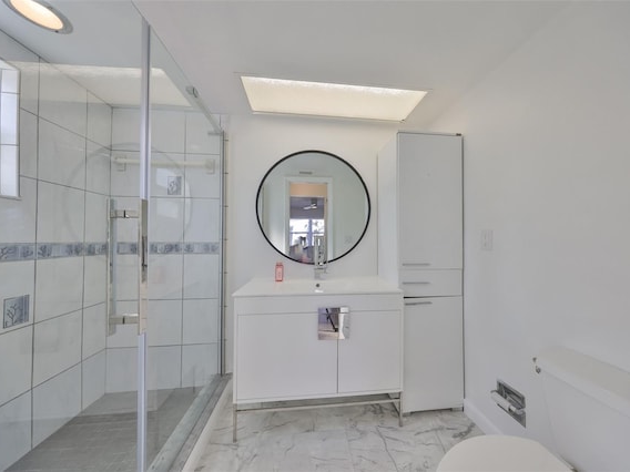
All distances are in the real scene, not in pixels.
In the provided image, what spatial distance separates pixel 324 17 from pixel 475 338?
184 centimetres

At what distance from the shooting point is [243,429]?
1.59 m

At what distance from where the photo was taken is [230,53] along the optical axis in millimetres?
1376

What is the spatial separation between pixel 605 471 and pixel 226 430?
1655 millimetres

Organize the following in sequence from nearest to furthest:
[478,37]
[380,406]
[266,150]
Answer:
1. [478,37]
2. [380,406]
3. [266,150]

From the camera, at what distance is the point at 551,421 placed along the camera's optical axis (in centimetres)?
90

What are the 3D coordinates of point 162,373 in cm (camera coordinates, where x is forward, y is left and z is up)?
(146, 80, -73)

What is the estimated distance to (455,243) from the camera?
1659mm

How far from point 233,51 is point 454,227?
5.19 feet

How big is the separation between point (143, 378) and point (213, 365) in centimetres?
75

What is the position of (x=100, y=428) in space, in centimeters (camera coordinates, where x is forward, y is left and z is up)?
(144, 110, -99)

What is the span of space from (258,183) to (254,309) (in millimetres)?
997

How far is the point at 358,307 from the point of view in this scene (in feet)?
5.09

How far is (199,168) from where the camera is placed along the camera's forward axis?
183 cm

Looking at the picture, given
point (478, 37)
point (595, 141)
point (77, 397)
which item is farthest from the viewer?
point (77, 397)

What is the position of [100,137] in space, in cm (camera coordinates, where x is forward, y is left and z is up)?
(155, 118, 55)

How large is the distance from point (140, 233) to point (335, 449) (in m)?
1.44

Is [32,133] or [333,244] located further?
[333,244]

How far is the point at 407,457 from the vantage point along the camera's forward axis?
4.44ft

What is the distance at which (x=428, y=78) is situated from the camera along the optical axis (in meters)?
1.52

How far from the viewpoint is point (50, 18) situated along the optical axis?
1155mm

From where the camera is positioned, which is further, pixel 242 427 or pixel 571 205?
pixel 242 427

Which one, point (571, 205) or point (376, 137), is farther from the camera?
point (376, 137)
